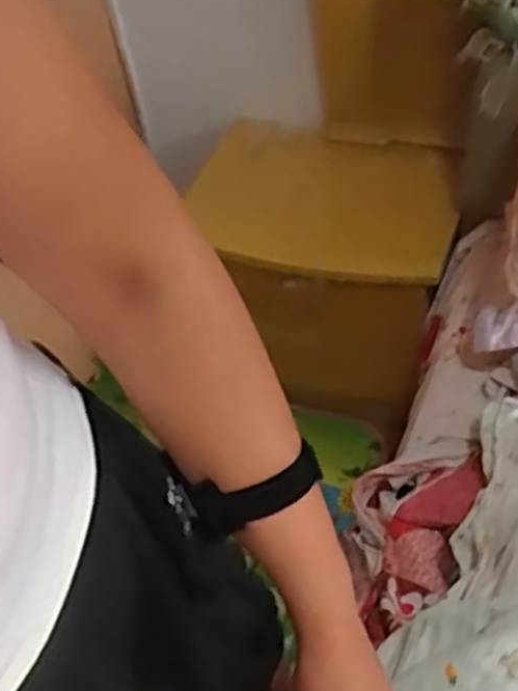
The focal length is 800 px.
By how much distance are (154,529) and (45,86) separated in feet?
0.882

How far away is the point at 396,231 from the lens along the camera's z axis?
6.121 ft

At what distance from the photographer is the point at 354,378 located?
1.769 metres

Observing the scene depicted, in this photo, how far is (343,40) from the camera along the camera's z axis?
1878 millimetres

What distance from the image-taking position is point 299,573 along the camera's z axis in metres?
0.476

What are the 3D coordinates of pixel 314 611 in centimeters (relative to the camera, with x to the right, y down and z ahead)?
(3.3, 16.5, 47.8)

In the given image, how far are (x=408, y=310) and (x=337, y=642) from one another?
46.95 inches

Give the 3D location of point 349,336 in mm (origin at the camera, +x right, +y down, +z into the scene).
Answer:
(195, -11, 1726)

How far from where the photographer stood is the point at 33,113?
0.342 meters

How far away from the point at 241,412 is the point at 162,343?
5.9 cm

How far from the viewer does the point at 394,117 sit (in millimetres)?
1824

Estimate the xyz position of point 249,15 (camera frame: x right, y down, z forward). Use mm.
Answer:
(-1, -686, 1974)

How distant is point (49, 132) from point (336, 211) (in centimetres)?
164.4

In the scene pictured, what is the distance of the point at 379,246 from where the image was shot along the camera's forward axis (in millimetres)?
1904

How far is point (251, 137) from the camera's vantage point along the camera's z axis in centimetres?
208.7

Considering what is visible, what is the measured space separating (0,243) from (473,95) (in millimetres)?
1388

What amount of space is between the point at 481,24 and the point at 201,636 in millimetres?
1288

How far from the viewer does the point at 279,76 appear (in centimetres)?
197.9
